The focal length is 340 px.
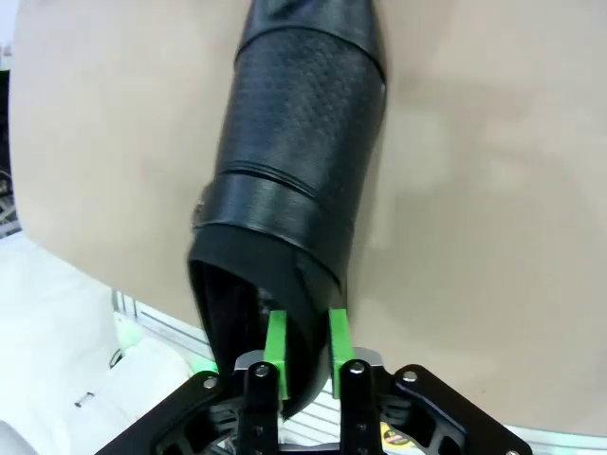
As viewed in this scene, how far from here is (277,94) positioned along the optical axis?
0.14 meters

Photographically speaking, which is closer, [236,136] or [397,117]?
[236,136]

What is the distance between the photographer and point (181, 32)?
0.21m

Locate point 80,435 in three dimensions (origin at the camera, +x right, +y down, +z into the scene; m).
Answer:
(-0.300, 0.271, 0.333)

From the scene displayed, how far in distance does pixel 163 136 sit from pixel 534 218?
260 mm

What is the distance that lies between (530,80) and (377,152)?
101 millimetres

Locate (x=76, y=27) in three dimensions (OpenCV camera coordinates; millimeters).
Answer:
(-223, -203, 240)

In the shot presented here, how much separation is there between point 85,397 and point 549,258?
565 millimetres

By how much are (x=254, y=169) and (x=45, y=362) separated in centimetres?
173.6

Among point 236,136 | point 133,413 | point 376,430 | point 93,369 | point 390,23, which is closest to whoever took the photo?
point 376,430

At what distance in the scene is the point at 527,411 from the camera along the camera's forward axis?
206mm

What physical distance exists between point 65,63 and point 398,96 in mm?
319

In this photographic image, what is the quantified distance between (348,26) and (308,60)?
0.03 metres

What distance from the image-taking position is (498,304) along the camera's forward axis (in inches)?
7.59

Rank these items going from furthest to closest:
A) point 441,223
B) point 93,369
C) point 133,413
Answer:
point 93,369 → point 133,413 → point 441,223

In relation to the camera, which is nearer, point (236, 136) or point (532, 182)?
point (236, 136)

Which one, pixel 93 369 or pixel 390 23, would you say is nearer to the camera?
pixel 390 23

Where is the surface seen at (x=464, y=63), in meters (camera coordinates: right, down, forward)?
(0.088, -0.092, 0.158)

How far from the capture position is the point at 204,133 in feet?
0.75

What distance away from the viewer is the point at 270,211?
12.1 centimetres

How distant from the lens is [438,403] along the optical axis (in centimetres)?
8.4

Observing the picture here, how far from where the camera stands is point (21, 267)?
1120 mm

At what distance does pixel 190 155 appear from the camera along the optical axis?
0.779 feet
